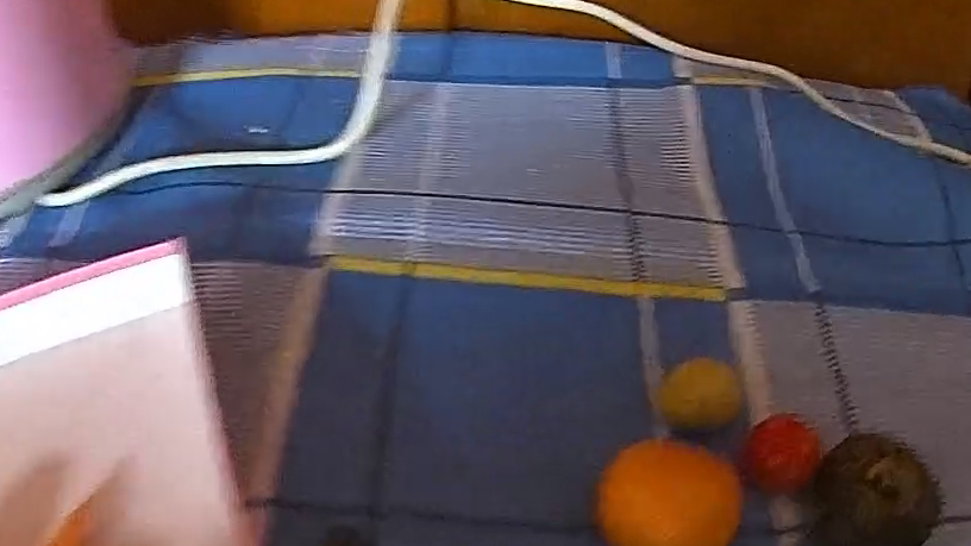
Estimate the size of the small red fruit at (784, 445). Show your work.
Actual span ≈ 2.7 cm
Edges: (762, 491), (799, 417)
Apparent span = √((799 − 762)² + (491 − 417)²) = 83 px
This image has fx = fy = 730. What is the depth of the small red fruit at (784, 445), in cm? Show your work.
Distance from the camera = focal length × actual span ÷ apparent span = 730 × 2.7 ÷ 83 = 23.7 cm
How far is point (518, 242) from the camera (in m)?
0.301
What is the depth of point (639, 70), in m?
0.394
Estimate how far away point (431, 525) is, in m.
0.213
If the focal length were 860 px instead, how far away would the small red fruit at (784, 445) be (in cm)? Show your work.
Distance from the camera = focal length × actual span ÷ apparent span = 860 × 2.7 ÷ 83 = 28.0 cm
